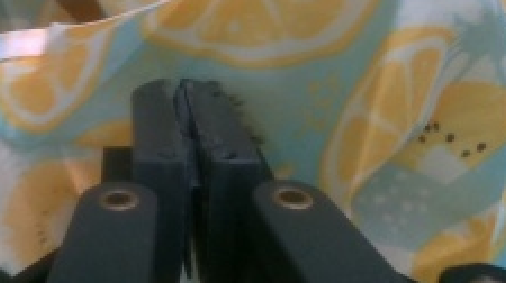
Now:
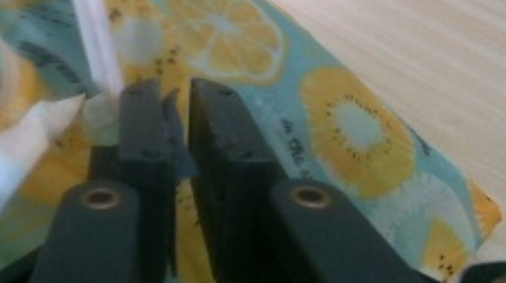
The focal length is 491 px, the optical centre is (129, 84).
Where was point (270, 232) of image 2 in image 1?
on the gripper
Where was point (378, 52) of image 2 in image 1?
out of view
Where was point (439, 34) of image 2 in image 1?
out of view
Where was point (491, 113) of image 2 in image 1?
out of view
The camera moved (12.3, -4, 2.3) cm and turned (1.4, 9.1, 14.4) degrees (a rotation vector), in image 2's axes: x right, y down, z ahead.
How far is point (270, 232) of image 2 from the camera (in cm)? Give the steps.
Match in image 1: it moves with the camera, so can't triangulate
Depth by eye ≈ 6.5 cm
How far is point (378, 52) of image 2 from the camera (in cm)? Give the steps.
Match in image 1: out of view, so can't triangulate
Depth by eye ≈ 21.3 cm
